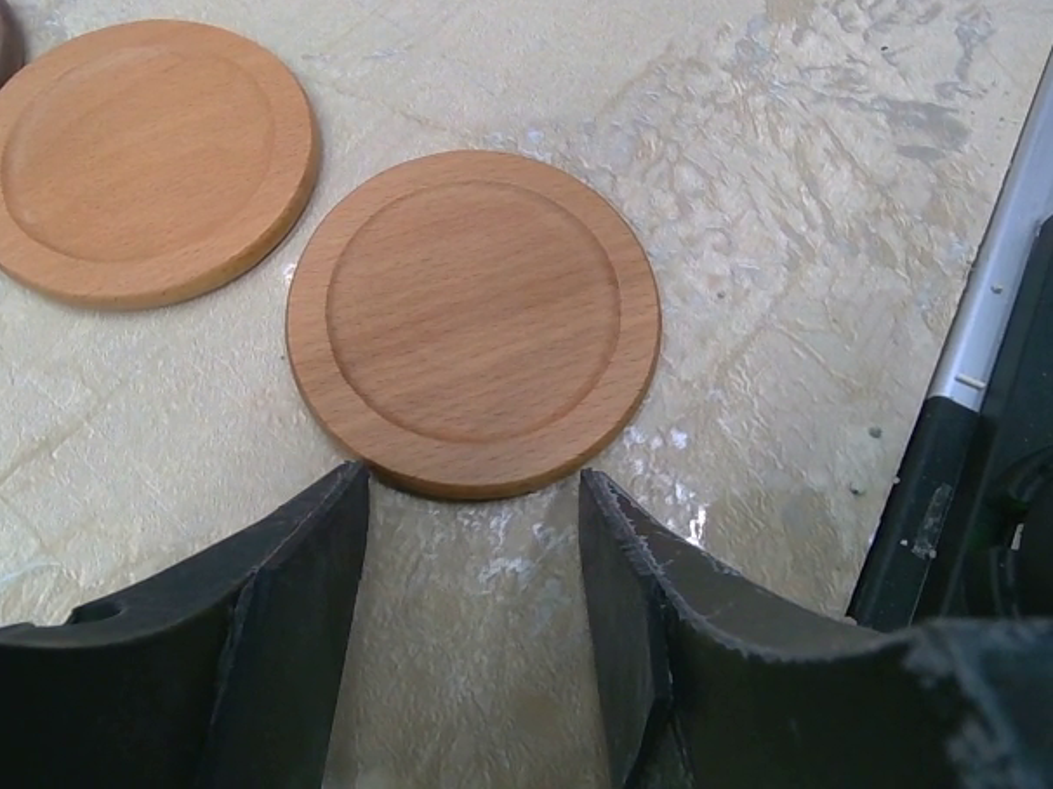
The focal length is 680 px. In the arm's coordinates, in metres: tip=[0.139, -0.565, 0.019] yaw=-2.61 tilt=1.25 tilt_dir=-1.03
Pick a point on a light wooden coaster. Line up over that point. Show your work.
Light wooden coaster: at (475, 298)
Spot straight below the gripper: (470, 489)
Gap right in the picture: about 0.000 m
Gap up in the picture: about 0.046 m
Picture right, in the arm's axes = (cos(yaw), sin(yaw)) = (cos(-2.61), sin(-2.61)) = (-0.862, -0.507)
Picture up, in the arm's axes = (-sin(yaw), cos(yaw)) = (0.507, -0.862)
Move = gap right * picture right + gap up * picture up = 0.000 * (-0.862, -0.507) + 0.046 * (0.507, -0.862) = (0.023, -0.040) m
Goal = tip + move = (0.139, -0.565) + (0.023, -0.040) = (0.162, -0.605) m
Distance to move = sqrt(0.023^2 + (-0.040)^2) = 0.046 m
Already lined up (within 0.02 m)? 0.046 >= 0.02, so no
